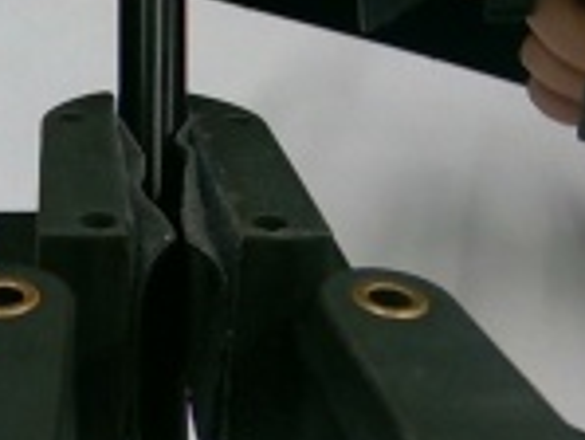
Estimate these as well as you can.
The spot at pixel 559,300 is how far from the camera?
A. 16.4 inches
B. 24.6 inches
A
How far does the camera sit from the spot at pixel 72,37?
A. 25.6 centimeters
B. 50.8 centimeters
B
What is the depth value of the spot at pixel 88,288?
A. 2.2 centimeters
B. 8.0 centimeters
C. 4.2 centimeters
B
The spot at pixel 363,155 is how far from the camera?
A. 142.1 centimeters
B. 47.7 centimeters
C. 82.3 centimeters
B
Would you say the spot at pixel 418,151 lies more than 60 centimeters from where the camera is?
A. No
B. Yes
A
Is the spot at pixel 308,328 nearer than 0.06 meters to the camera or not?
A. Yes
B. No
B
